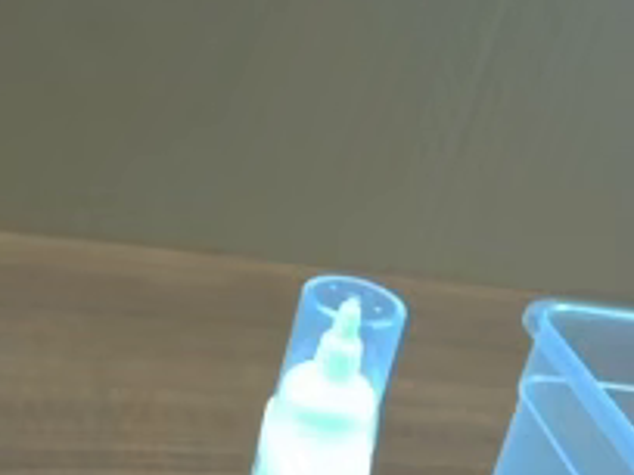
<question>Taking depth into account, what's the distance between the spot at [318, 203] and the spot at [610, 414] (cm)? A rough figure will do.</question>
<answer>about 32 cm</answer>
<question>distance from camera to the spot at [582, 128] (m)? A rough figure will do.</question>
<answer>about 0.65 m</answer>
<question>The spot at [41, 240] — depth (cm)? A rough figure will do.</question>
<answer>about 59 cm</answer>
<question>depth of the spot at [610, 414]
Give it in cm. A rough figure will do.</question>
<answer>about 33 cm</answer>
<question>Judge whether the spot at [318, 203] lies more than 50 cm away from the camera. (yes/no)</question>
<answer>yes</answer>
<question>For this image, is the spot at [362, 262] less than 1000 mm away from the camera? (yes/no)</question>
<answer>yes</answer>
